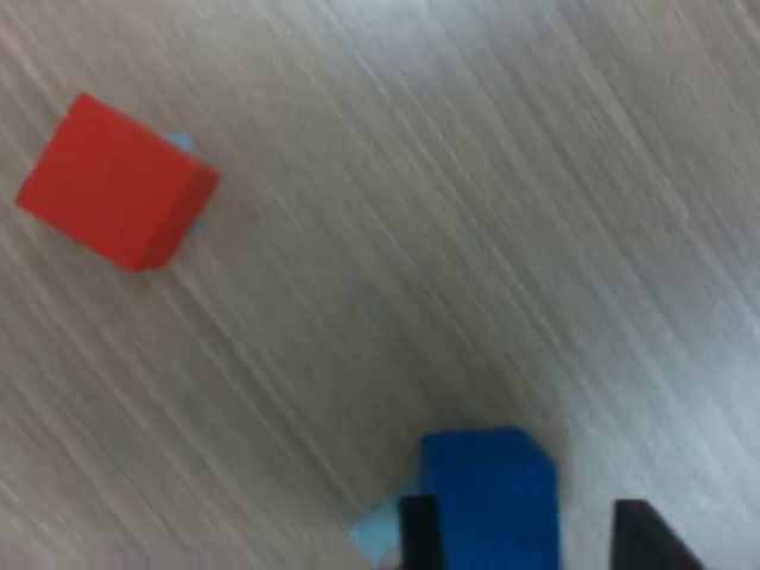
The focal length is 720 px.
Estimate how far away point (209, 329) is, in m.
0.167
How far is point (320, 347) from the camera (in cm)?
16.9
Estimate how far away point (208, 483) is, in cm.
17.1
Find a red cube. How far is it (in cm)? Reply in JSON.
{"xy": [109, 183], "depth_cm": 13.7}
